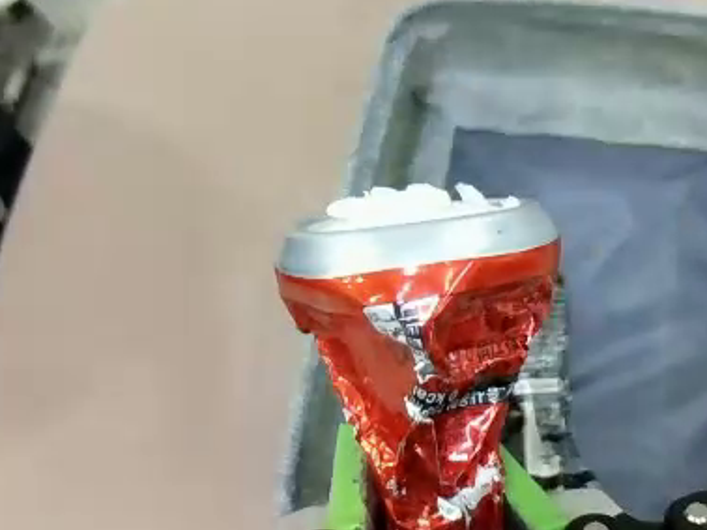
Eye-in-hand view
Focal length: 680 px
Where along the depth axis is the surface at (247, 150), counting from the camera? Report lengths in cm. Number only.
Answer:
43.8
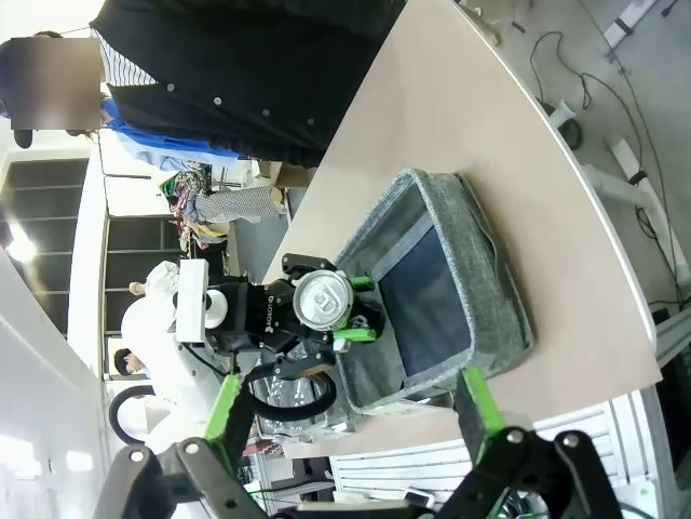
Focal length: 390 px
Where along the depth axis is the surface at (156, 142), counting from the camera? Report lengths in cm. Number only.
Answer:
153.1
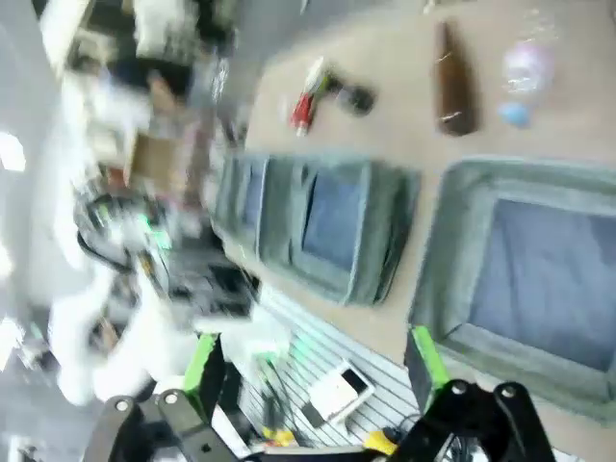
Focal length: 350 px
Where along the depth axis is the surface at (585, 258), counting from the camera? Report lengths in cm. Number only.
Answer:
28.6
